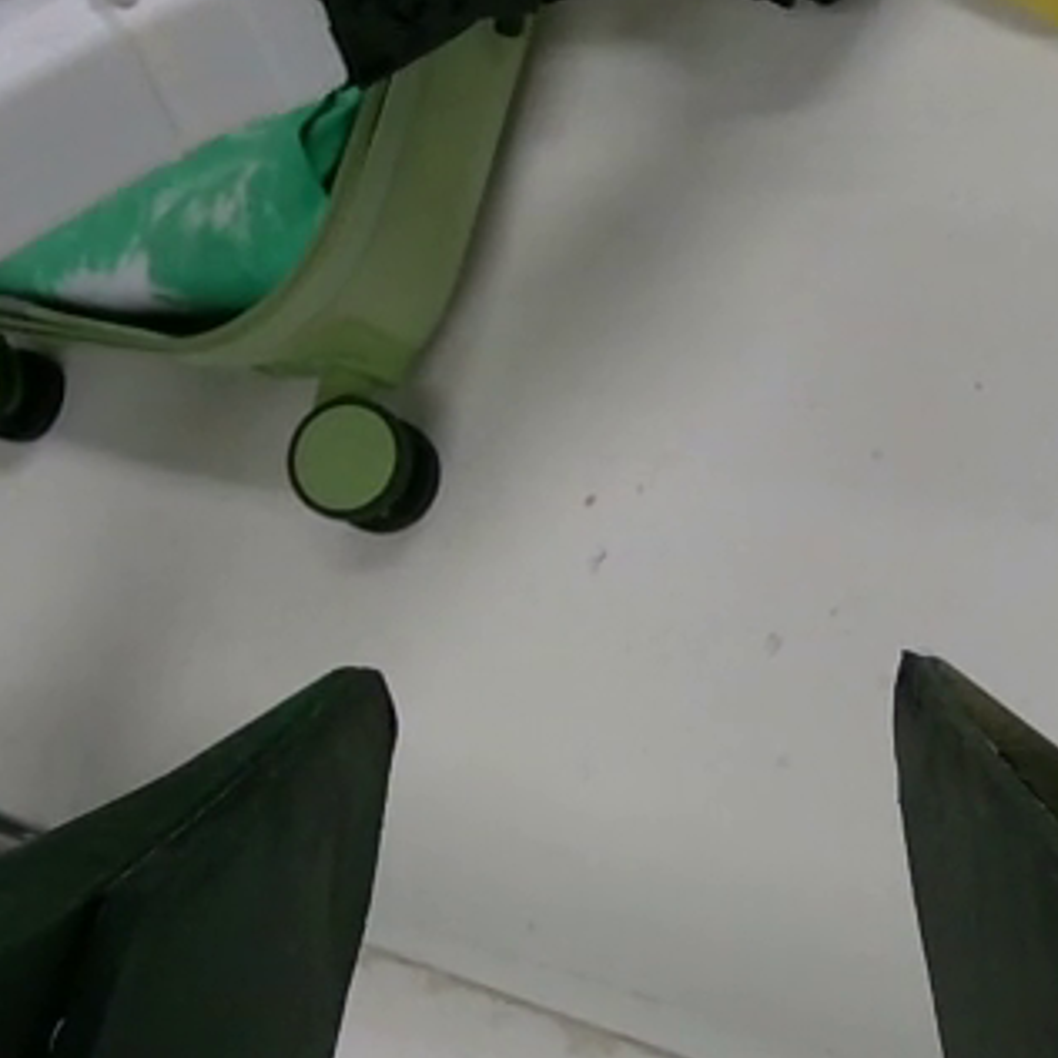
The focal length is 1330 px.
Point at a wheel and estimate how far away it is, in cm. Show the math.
Location: (363, 467)
Edge pixels: (298, 430), (431, 507)
Size in the image = √((431 − 298)² + (507 − 430)²) = 154 px
Actual size ≈ 6.8 cm
Distance from the camera = focal length × actual size ÷ size in the image = 1330 × 6.8 ÷ 154 = 58.7 cm
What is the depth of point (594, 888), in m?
0.528
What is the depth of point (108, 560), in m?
0.703
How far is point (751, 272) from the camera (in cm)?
55.9
